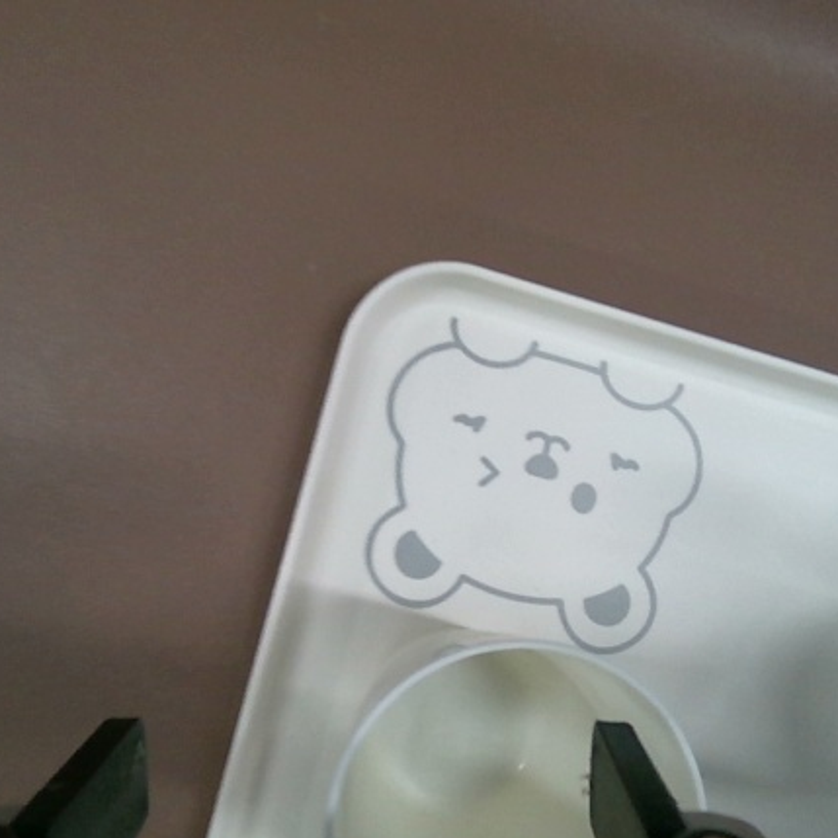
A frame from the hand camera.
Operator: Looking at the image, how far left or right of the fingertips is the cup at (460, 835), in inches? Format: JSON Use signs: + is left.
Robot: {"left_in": -0.9}
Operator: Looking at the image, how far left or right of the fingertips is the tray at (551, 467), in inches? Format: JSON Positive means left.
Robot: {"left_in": -2.1}
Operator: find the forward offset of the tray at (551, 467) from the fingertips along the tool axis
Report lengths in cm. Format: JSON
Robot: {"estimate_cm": 7.9}
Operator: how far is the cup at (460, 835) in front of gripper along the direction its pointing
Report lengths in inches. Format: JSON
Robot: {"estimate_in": 1.8}
